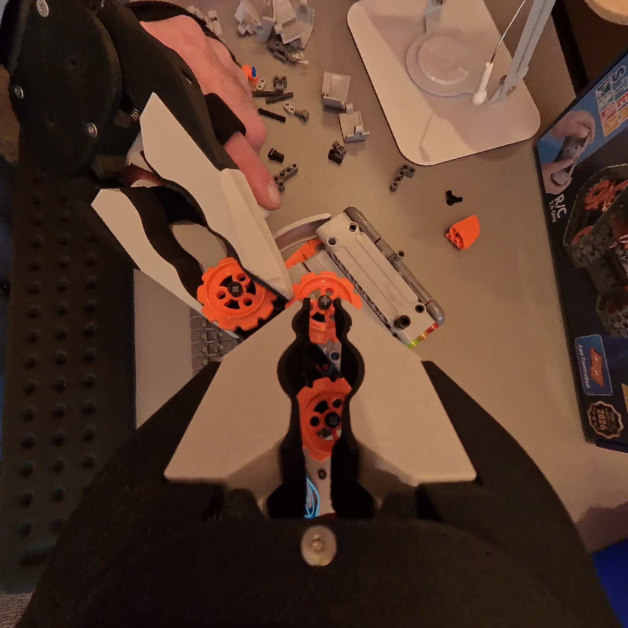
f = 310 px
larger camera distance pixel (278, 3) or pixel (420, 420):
pixel (278, 3)
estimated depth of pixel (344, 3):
39 centimetres
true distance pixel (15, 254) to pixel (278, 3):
37 centimetres
